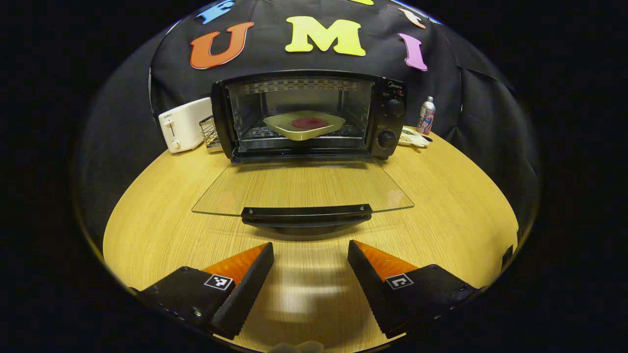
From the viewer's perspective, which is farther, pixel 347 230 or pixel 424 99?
pixel 424 99

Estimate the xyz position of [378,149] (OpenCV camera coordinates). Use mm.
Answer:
(117, -62, 259)

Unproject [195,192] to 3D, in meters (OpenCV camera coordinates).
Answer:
(-0.205, 0.026, 0.218)

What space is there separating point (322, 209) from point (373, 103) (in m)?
0.20

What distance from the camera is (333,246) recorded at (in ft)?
0.52

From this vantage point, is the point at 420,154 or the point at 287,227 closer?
the point at 287,227

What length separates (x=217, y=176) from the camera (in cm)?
25.5

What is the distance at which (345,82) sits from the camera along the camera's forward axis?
0.816 ft

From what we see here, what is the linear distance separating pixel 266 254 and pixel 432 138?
0.63 m

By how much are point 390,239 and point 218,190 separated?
263 millimetres

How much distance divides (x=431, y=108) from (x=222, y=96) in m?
0.62

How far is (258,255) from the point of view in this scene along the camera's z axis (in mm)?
115

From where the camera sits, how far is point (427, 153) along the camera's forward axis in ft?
1.10

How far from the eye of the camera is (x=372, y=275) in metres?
0.08

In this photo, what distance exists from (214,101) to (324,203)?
0.25m

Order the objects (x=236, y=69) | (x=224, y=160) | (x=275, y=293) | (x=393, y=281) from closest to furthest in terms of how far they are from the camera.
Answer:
(x=393, y=281), (x=275, y=293), (x=224, y=160), (x=236, y=69)

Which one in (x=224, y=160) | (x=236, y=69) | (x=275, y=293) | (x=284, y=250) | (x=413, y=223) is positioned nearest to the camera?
(x=275, y=293)

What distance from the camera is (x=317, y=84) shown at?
0.25m

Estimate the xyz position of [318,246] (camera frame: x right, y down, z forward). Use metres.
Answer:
(0.006, 0.083, 0.157)

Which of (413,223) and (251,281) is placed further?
(413,223)

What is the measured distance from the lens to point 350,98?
11.99 inches

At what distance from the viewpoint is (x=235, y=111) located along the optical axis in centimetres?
22.7
